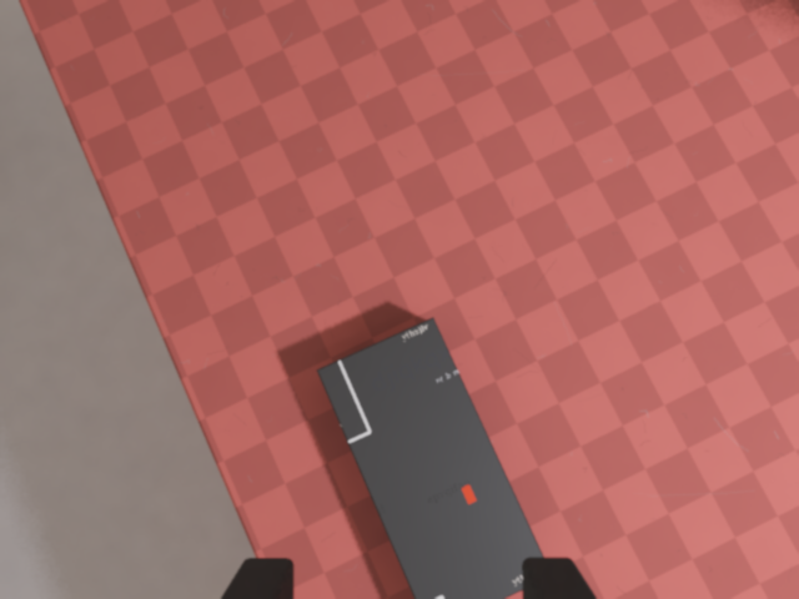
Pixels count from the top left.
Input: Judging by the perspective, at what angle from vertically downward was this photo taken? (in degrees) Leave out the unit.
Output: 8
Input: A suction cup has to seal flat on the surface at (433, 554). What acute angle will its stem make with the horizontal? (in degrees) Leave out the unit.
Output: 90
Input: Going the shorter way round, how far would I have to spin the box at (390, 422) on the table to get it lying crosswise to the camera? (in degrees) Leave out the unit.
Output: 66
